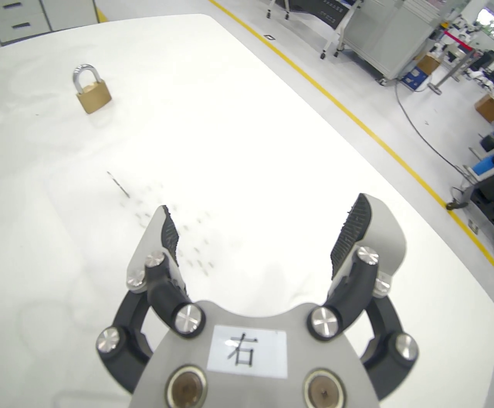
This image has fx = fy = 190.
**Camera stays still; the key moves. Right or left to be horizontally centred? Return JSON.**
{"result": "right"}

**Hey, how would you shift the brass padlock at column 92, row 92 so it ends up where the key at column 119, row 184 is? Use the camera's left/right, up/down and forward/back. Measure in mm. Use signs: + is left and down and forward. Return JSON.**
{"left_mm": -62, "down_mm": 134, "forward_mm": -21}

